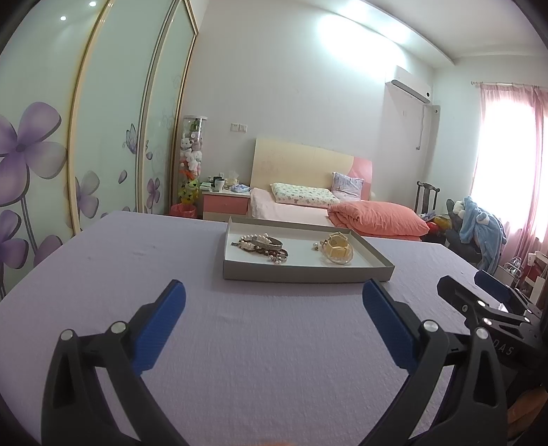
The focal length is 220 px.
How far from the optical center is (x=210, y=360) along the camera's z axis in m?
0.18

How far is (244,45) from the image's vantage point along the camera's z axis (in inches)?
71.08

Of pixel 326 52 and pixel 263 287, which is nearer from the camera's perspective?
pixel 263 287

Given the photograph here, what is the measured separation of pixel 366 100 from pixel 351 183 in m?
1.15

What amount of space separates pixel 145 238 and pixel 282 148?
80.96 inches

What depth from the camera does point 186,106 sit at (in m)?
1.95

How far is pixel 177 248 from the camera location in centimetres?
38.9

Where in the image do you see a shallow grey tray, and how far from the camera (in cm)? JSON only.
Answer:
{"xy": [304, 274], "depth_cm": 34.0}

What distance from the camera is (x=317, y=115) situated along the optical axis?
2235mm

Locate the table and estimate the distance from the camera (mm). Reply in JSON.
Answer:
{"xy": [100, 267], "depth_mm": 270}

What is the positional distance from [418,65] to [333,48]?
157.6 centimetres

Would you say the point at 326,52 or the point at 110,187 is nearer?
the point at 110,187

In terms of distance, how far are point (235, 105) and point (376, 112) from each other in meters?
1.78

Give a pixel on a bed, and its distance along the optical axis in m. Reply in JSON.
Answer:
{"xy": [287, 210], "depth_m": 1.788}

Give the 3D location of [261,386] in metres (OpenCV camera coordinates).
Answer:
(-0.013, 0.157, 0.165)

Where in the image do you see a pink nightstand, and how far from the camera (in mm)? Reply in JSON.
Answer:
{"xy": [225, 202], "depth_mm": 2030}

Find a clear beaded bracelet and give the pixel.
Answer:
[337, 251]

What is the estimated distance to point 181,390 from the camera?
0.14 metres

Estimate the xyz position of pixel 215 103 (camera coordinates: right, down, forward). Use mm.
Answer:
(-625, -1276, 2003)

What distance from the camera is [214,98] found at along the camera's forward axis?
1.98 m

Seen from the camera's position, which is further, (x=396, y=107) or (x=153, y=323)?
(x=396, y=107)

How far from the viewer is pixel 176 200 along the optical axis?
7.266 feet
